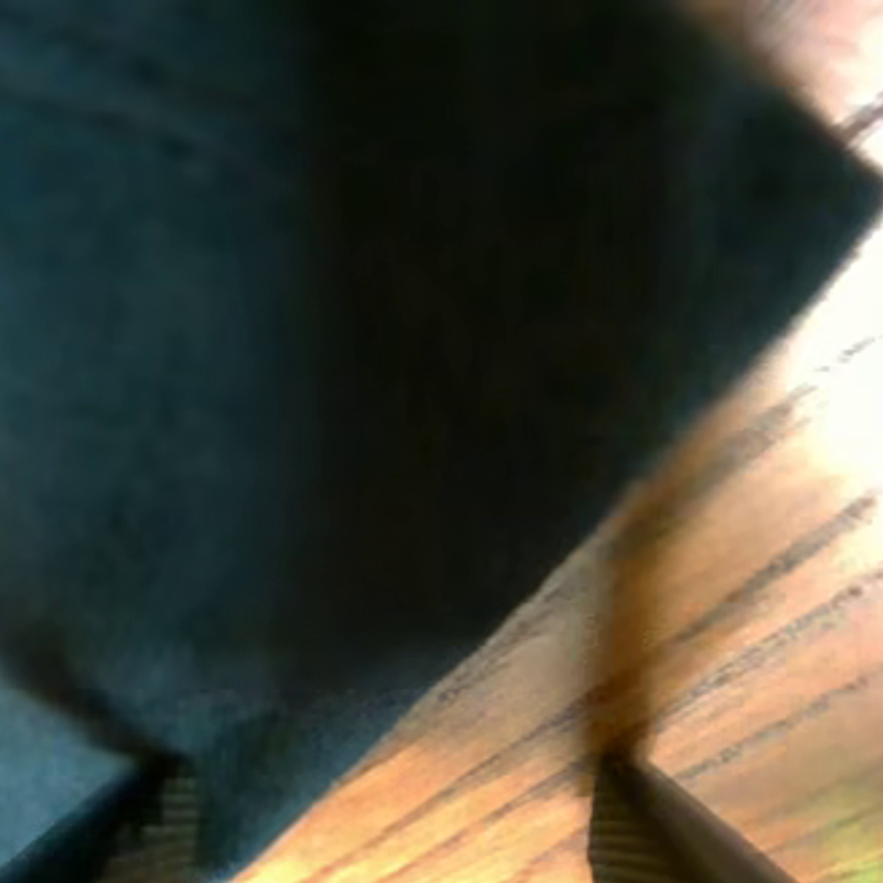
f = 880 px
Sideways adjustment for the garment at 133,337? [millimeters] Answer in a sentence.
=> I need to move sideways to line up with the garment at 133,337, and the move is 18 mm left.
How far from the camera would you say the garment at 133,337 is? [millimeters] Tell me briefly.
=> The garment at 133,337 is at a depth of 61 mm.
